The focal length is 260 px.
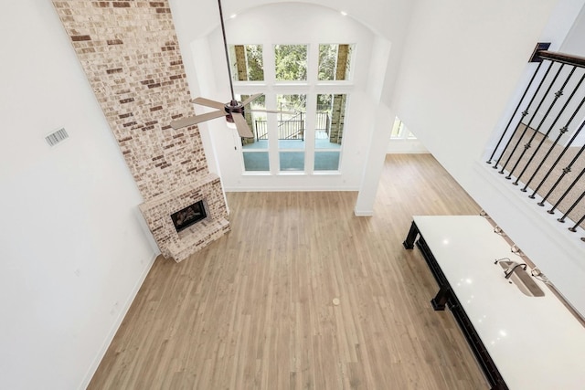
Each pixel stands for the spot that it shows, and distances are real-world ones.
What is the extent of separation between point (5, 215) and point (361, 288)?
4685 millimetres

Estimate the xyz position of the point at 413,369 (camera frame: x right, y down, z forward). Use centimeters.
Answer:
(166, 239, 354)

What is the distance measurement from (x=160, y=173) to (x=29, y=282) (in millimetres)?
2244

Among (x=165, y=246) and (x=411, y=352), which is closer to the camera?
(x=411, y=352)

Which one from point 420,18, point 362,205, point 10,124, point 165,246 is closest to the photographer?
point 10,124

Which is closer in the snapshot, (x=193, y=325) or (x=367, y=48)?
(x=193, y=325)

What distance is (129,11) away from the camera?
3357 mm

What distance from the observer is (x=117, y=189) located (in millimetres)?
3932

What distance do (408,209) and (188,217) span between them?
5.06m

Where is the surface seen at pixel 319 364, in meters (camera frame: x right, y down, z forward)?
(0.37, 2.36, 3.60)

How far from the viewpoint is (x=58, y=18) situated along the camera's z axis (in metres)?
2.98

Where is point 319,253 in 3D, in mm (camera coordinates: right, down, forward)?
(541, 1174, 5195)

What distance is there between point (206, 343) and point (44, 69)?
3963 millimetres

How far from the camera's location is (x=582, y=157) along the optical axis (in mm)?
2576

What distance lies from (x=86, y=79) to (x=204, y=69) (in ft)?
6.08

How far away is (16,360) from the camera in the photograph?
2.52m

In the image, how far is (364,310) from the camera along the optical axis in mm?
4238

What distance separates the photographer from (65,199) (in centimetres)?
308

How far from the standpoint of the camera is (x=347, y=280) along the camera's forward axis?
15.4ft

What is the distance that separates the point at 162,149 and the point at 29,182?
183 cm

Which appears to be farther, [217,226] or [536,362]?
[217,226]

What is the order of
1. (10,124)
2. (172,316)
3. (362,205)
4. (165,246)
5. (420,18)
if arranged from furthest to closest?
(362,205), (165,246), (172,316), (420,18), (10,124)

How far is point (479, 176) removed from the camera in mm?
2473
